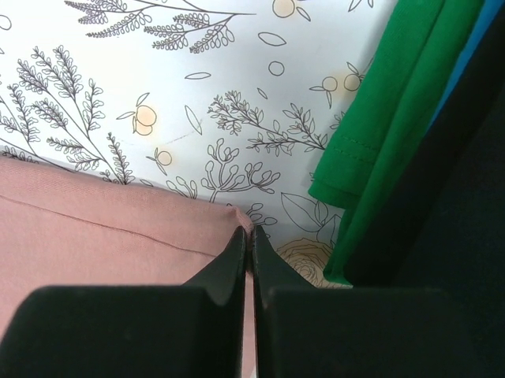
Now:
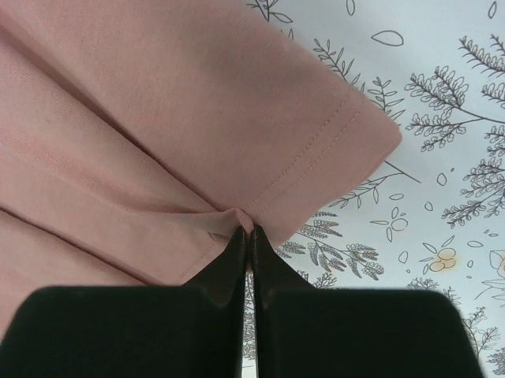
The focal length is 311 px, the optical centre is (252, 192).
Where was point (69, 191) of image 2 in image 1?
out of view
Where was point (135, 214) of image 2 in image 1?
out of view
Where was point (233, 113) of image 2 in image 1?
out of view
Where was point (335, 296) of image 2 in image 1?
on the gripper
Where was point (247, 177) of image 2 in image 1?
out of view
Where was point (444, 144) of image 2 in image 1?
out of view
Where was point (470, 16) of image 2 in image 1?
out of view
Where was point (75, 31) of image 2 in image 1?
out of view
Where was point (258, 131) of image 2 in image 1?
out of view
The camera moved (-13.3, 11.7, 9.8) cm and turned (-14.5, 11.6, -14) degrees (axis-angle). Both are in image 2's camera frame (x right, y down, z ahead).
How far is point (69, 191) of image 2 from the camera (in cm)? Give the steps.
In image 1: out of view, so can't triangulate
Depth ≈ 14.4 cm
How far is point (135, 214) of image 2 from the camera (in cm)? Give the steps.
In image 1: out of view, so can't triangulate
Depth ≈ 14.8 cm
